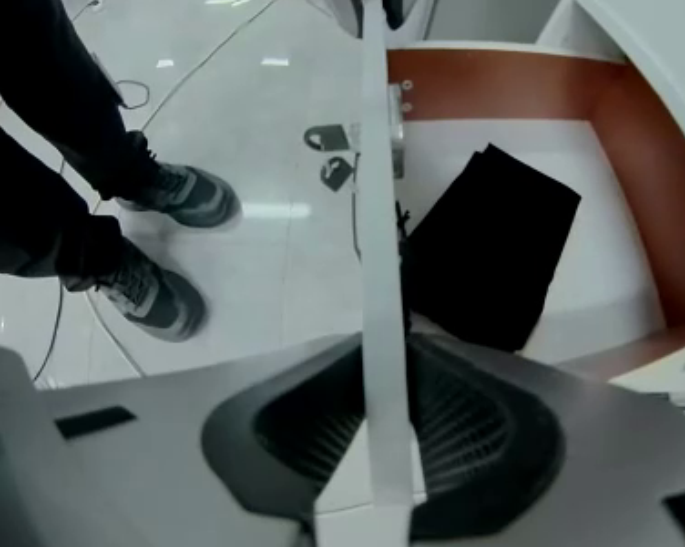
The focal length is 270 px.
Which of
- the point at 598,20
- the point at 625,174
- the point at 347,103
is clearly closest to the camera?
the point at 598,20

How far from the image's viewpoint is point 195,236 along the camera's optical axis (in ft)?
1.78

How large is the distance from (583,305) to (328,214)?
1.481ft

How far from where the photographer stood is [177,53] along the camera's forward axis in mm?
625

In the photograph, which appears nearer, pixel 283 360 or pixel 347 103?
pixel 283 360

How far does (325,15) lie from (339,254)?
0.81 metres

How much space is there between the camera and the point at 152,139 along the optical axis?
0.57 meters

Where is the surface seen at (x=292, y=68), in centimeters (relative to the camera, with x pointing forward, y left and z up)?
(60.4, 15.9, 53.2)

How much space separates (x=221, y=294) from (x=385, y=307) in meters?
0.49

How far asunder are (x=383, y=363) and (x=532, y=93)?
30.4 centimetres

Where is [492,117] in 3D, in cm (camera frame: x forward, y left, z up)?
(24.9, -17.2, 17.5)

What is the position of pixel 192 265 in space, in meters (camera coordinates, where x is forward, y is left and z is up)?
(0.542, 0.301, 0.005)

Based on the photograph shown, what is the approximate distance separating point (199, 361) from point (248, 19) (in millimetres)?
975

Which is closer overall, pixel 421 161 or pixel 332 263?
pixel 421 161

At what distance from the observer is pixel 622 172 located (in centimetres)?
19.3

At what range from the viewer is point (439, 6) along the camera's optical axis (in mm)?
363

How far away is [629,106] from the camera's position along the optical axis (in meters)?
0.15

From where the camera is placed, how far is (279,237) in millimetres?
535

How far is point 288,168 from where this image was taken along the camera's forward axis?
1.820 feet

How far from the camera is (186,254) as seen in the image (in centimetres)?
54.5

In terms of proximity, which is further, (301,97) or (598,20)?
(301,97)

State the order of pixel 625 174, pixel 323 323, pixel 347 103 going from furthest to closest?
1. pixel 347 103
2. pixel 323 323
3. pixel 625 174
